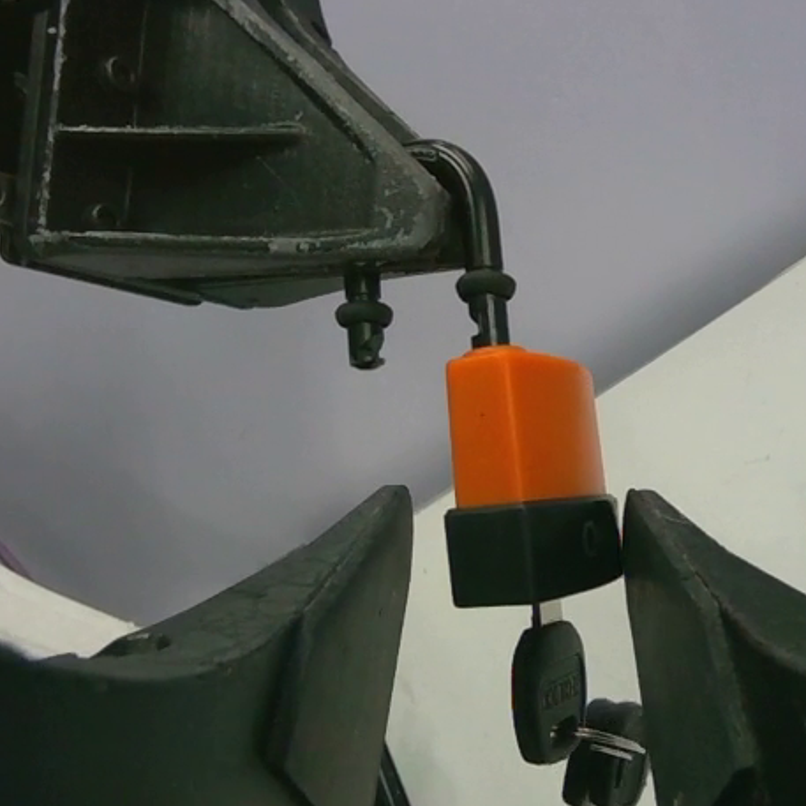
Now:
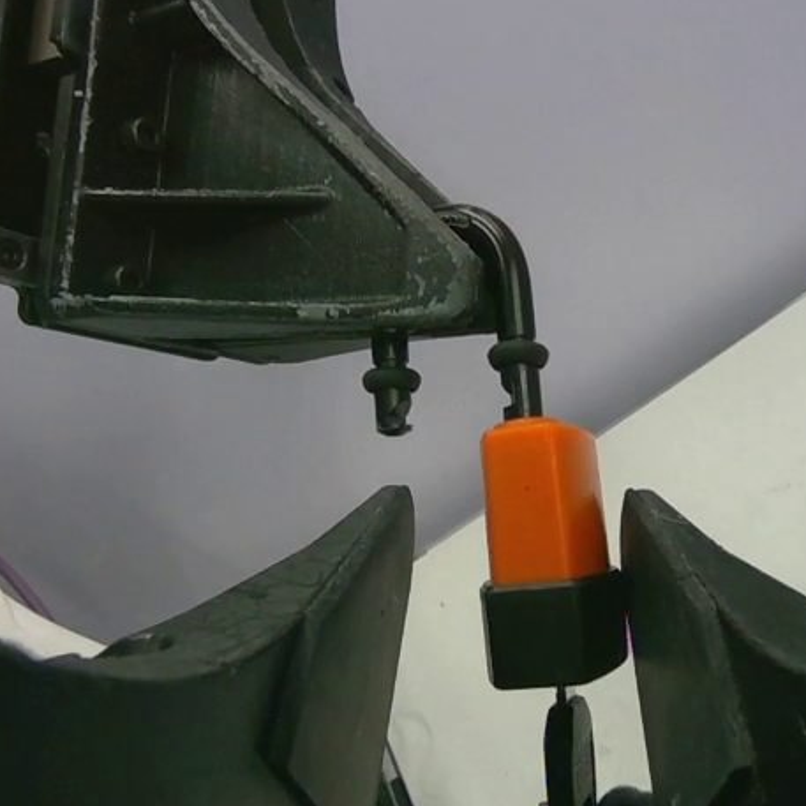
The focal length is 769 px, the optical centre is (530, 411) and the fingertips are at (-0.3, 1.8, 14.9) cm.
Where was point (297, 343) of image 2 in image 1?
[274, 282]
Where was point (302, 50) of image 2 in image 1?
out of view
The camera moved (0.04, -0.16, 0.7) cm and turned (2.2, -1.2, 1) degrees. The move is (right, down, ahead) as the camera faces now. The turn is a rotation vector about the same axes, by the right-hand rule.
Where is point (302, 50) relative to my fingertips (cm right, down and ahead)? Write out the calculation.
Match in image 1: out of view, so can't triangulate
Depth ≈ 16.8 cm
Right of the camera = (x - centre x) × depth / focal length = (302 - 530) × 16.8 / 769 = -5.0 cm
Down from the camera = (y - centre y) × depth / focal length = (50 - 411) × 16.8 / 769 = -7.9 cm
Offset = (right, down, depth) - fingertips = (-5.0, -7.9, 16.8) - (-0.3, 1.8, 14.9) = (-4.7, -9.7, 1.9) cm
Is that point where the fingertips would close? no
